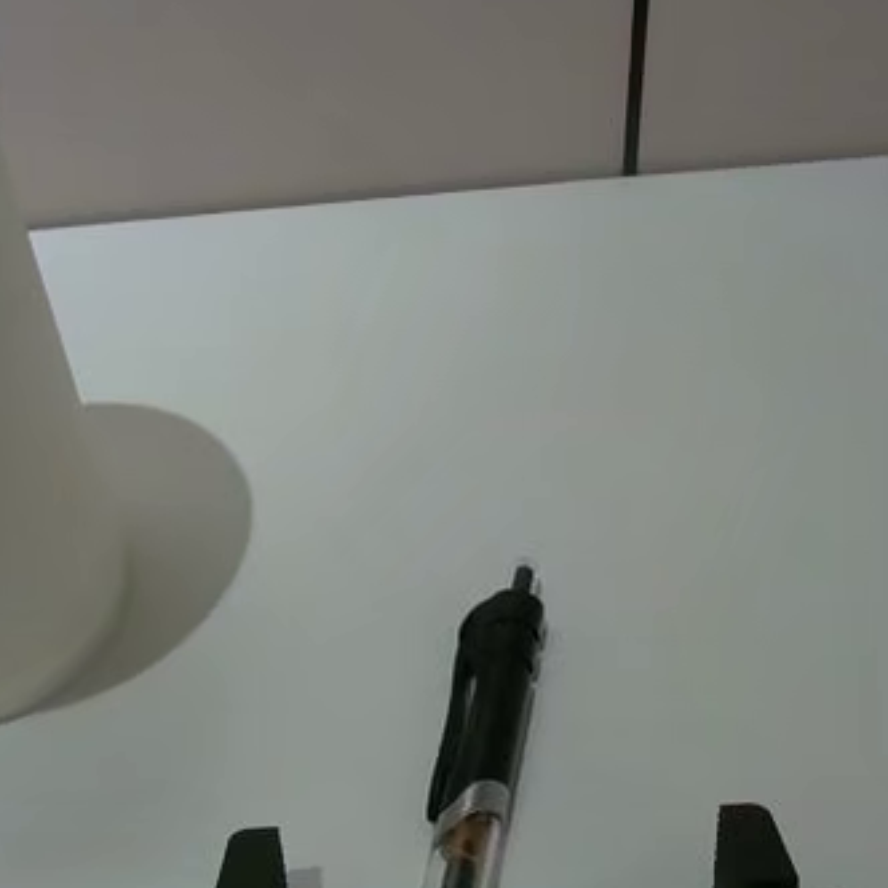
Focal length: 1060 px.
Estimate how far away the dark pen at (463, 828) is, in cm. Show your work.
Actual size ≈ 1.4 cm
Opposite edges: (434, 823), (505, 836)
Size in the image = √((505 − 434)² + (836 − 823)²) = 72 px
Distance from the camera = focal length × actual size ÷ size in the image = 1060 × 1.4 ÷ 72 = 20.6 cm
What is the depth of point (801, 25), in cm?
31.3
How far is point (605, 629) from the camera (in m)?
0.235
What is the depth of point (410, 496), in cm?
26.5
